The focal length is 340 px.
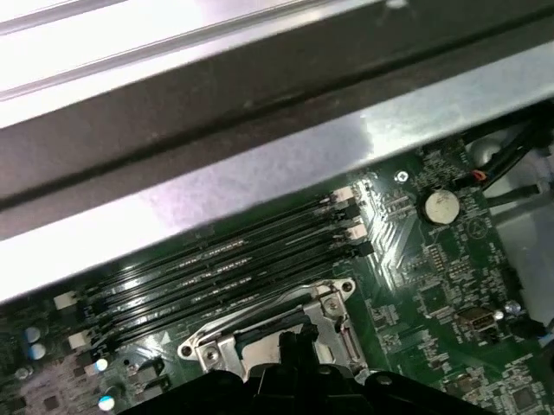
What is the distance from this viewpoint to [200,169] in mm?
40

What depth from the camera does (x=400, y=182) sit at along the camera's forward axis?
0.197 m

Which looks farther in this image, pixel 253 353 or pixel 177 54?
pixel 177 54

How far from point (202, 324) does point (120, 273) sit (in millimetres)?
51

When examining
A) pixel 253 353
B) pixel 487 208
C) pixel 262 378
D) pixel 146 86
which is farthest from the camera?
pixel 487 208

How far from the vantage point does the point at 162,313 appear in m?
0.185

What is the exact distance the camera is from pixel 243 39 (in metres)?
0.208

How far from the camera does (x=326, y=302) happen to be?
186 mm

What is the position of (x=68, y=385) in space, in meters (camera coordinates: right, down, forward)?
(-0.110, 0.092, 0.181)

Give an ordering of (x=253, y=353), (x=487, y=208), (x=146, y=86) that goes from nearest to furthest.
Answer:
(x=146, y=86) → (x=253, y=353) → (x=487, y=208)

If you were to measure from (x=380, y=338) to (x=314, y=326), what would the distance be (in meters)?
0.041

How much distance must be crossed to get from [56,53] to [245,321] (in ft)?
0.628

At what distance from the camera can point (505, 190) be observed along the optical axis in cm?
21.8

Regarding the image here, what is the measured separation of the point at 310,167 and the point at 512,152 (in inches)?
8.80

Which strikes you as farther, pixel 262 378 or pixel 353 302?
pixel 353 302

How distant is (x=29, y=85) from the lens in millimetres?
199

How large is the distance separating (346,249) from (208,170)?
157 millimetres

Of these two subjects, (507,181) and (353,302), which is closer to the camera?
(353,302)

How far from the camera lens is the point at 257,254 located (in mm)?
188

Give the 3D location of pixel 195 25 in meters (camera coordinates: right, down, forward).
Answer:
(-0.049, -0.114, 0.207)

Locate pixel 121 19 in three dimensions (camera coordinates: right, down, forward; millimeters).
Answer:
(-93, -117, 205)

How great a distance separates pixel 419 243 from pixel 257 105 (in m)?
0.181

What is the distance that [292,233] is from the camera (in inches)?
7.46
